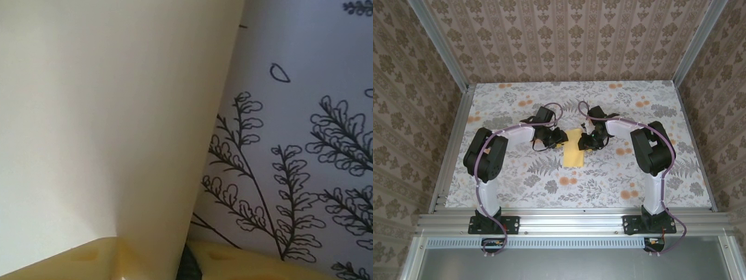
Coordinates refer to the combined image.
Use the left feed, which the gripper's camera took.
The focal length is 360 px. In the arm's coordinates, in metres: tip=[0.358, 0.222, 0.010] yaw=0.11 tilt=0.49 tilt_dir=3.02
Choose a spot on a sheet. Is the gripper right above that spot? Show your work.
Sheet: pixel (85, 78)
Spot straight below the gripper: (156, 251)
Gap right in the picture ≈ -0.016 m
Gap up in the picture ≈ 0.045 m
Picture right, in the arm's axes = (cos(yaw), sin(yaw)) = (cos(0.11), sin(0.11)) = (0.994, 0.110)
Picture up, in the arm's axes = (-sin(yaw), cos(yaw)) = (-0.110, 0.994)
Move = gap right · picture right + gap up · picture up = -0.016 · (0.994, 0.110) + 0.045 · (-0.110, 0.994) = (-0.021, 0.043) m
New position = tip + move = (0.358, 0.222) + (-0.021, 0.043) = (0.337, 0.265) m
Distance to move = √((-0.021)² + 0.043²) = 0.048 m
Lined up (within 0.02 m)? 0.048 ≥ 0.02, so no
